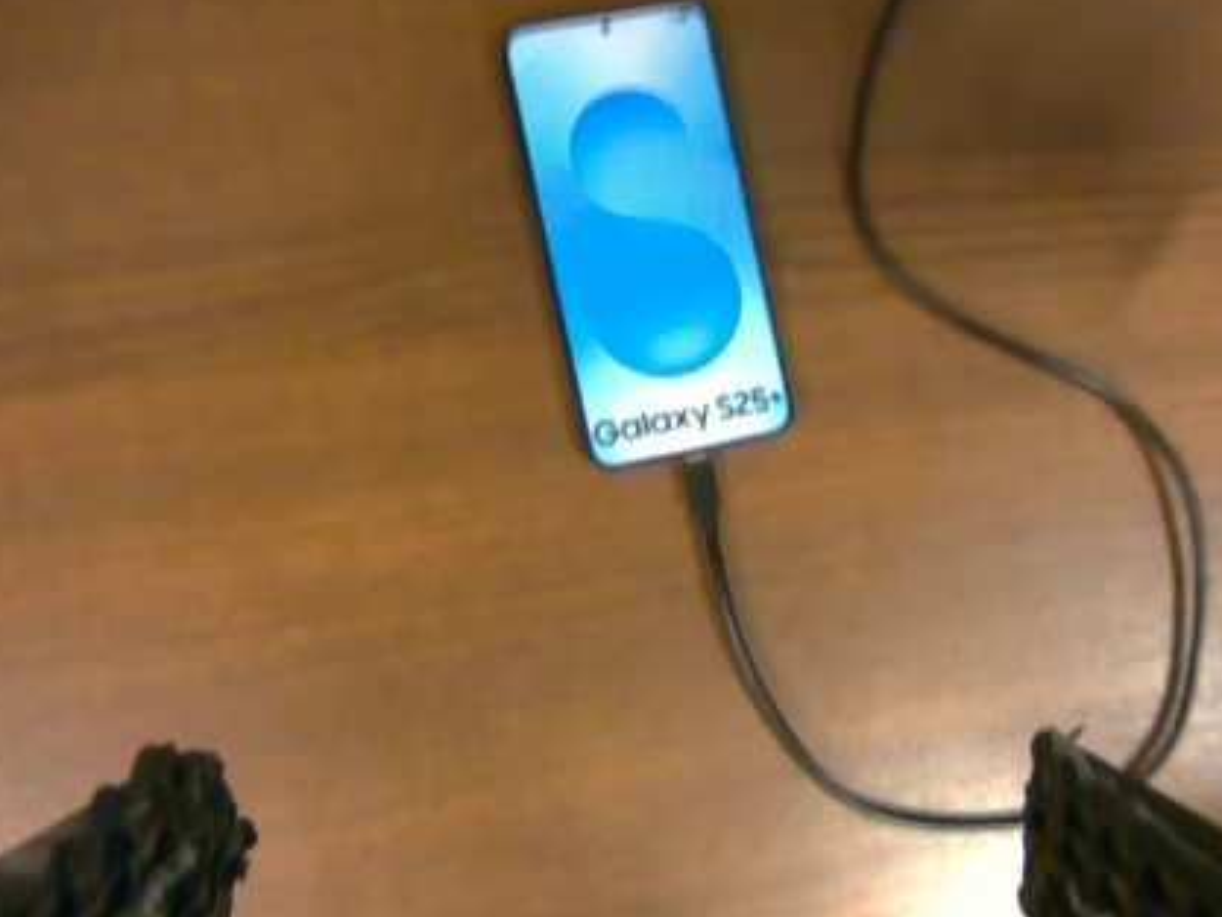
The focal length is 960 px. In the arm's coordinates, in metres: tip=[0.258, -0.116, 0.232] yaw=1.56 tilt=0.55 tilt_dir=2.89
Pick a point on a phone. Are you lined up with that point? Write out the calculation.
Phone: at (625, 130)
Spot straight below the gripper: (532, 609)
Gap right in the image ≈ 0.030 m
Gap up in the image ≈ 0.173 m
Image right, in the arm's axes = (cos(yaw), sin(yaw)) = (cos(1.56), sin(1.56)) = (0.011, 1.000)
Image up, in the arm's axes = (-sin(yaw), cos(yaw)) = (-1.000, 0.011)
Move = gap right × image right + gap up × image up = 0.030 × (0.011, 1.000) + 0.173 × (-1.000, 0.011) = (-0.173, 0.032) m
New position = tip + move = (0.258, -0.116) + (-0.173, 0.032) = (0.085, -0.084) m
Length of the move = √((-0.173)² + 0.032²) = 0.176 m
Lined up (within 0.02 m)? 0.176 ≥ 0.02, so no
